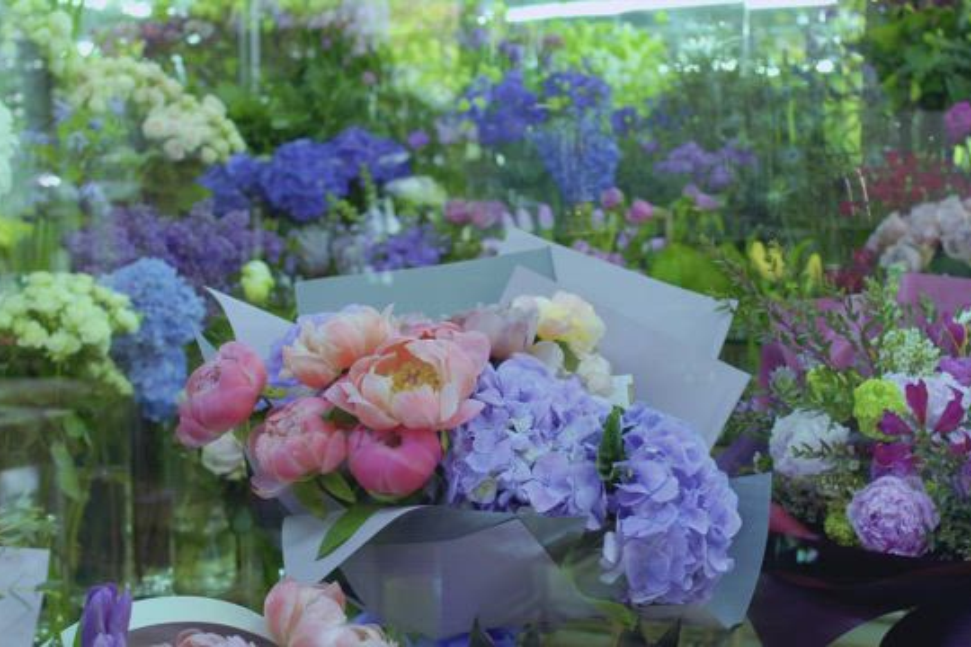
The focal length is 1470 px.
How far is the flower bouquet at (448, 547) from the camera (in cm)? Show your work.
Edge pixels: (225, 317), (731, 317)
Actual size ≈ 29.2 cm
Apparent size = 731 − 225 = 506 px
Depth = focal length × actual size / apparent size = 1470 × 29.2 / 506 = 84.8 cm
